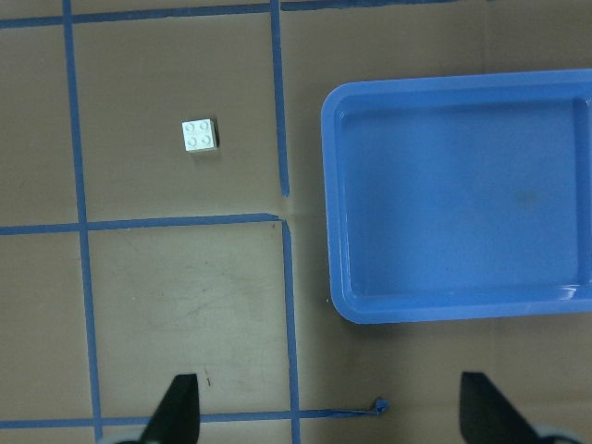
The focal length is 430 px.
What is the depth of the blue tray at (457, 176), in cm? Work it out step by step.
Real size ≈ 26.2 cm
Edge pixels: (455, 77), (468, 317)
Apparent size = sqrt((468 - 455)^2 + (317 - 77)^2) = 240 px
Depth = focal length * real size / apparent size = 430 * 26.2 / 240 = 46.9 cm
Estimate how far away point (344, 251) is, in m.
0.498
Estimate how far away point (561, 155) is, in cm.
49.4
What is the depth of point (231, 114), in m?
0.498
